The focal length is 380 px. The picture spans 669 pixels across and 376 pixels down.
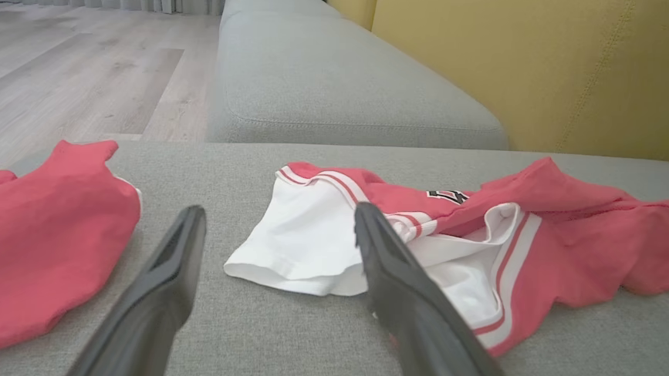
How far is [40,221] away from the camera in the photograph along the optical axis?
8.25 inches

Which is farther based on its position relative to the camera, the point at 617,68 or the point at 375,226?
the point at 617,68

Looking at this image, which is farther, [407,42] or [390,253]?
[407,42]

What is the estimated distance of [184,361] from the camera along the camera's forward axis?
0.676 ft

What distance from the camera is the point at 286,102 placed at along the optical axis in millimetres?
662

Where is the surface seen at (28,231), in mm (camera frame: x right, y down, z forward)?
(-188, 27, 206)

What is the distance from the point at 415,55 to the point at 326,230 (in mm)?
1061

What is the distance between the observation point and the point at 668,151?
0.77 m

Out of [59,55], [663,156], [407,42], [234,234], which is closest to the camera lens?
[234,234]

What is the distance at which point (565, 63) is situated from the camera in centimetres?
70.4

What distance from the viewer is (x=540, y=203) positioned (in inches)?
11.29

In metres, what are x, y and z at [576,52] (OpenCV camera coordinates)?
(0.406, -0.230, 0.688)

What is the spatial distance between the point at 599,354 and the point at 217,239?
0.893 feet

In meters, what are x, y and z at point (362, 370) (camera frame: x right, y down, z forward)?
(0.016, 0.106, 0.224)

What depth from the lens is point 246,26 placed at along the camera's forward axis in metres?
1.16

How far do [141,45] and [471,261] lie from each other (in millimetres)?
2502

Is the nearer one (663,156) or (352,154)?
(352,154)

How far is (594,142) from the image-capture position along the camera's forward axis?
28.64 inches

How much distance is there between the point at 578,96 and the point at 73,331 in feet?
2.60

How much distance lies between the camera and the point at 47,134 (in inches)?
43.78

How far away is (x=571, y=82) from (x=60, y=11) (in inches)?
144.89

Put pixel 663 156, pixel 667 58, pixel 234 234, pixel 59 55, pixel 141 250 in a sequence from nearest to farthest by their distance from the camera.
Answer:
pixel 141 250
pixel 234 234
pixel 667 58
pixel 663 156
pixel 59 55

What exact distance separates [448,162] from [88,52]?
2228 millimetres
